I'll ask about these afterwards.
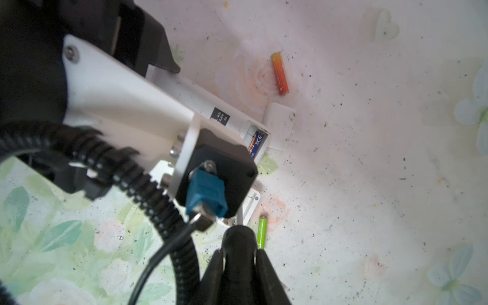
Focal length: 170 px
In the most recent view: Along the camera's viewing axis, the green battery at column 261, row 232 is 21.0 cm out.
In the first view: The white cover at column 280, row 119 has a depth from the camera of 20.2 cm.
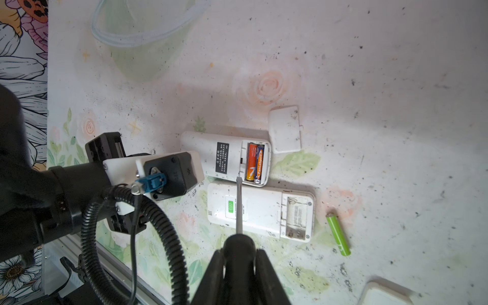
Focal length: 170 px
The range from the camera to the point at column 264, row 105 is 21.2 cm.
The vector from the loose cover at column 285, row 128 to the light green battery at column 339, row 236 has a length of 12.6 cm.
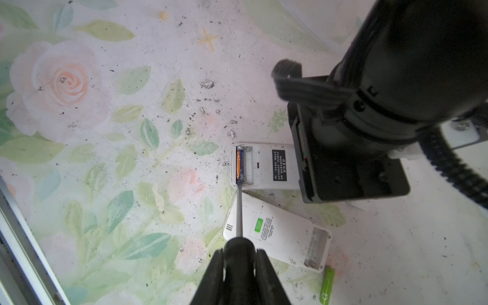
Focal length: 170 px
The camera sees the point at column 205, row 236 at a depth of 21.0 cm.
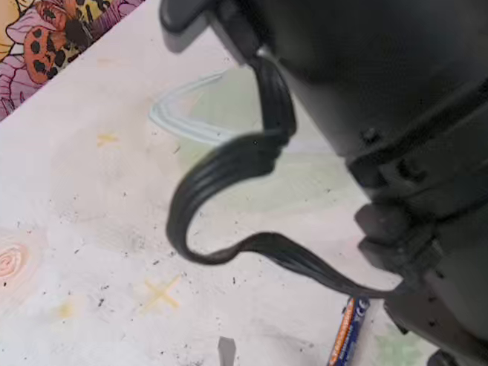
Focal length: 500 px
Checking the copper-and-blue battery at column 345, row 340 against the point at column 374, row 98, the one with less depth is the point at column 374, row 98.
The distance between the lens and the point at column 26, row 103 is 52.9 cm.
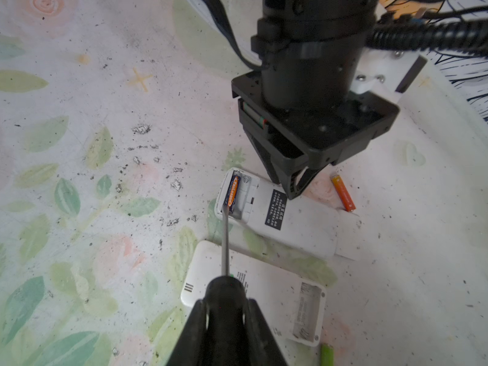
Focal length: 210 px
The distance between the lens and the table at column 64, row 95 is 20.5 cm.
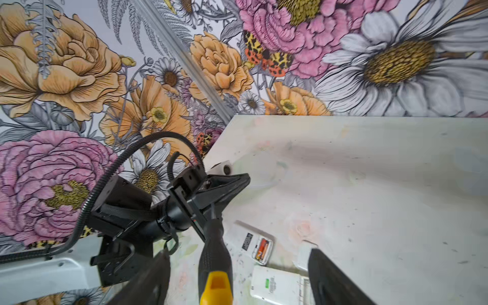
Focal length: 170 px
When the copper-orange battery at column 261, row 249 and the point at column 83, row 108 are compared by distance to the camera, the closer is the copper-orange battery at column 261, row 249.
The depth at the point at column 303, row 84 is 48.9 cm.
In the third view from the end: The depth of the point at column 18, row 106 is 57.1 cm.
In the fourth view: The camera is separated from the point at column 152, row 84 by 48.1 cm.
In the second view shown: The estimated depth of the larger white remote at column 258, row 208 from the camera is 21.0 cm.
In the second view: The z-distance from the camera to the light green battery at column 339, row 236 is 18.6 cm.
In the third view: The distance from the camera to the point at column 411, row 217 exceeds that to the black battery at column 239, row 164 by 5.3 cm.
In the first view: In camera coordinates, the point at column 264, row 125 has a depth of 19.5 cm.
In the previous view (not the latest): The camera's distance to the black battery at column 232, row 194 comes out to 20.9 cm.
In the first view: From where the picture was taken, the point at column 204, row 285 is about 6.4 cm away.
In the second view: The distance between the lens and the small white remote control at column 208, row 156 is 23.0 cm.
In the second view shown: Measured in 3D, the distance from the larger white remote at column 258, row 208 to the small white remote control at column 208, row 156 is 9.2 cm.
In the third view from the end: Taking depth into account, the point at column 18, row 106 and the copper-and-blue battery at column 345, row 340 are 47.4 cm apart.
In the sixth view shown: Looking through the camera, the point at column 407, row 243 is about 28.0 cm away.
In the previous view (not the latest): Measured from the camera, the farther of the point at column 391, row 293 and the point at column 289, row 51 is the point at column 391, row 293.
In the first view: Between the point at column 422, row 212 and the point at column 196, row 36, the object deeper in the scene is the point at column 422, row 212.
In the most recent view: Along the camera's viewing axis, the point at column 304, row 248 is 35.8 cm out.
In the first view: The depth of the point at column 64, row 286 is 20.1 cm.
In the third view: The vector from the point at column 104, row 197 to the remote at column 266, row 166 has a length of 19.2 cm.
